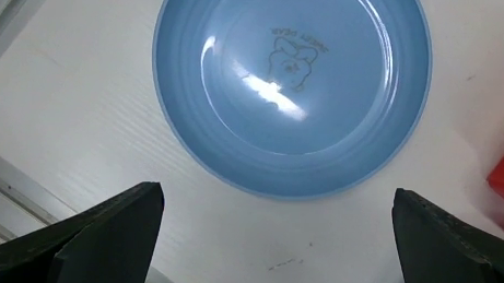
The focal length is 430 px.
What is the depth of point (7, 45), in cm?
31.3
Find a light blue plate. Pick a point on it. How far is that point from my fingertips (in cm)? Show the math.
Where the fingertips would meet: at (274, 196), depth ≈ 14.9 cm
Light blue plate: at (293, 43), depth ≈ 32.4 cm
Forward = object depth − fingertip depth = 32.4 − 14.9 = 17.5 cm
Right of the fingertips ≈ 0.7 cm
Down from the fingertips ≈ -9.6 cm
Straight-line distance = √(forward² + right² + down²) = √(17.5² + 0.7² + (-9.6)²) = 20.0 cm
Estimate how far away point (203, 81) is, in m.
0.32
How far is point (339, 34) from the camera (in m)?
0.33
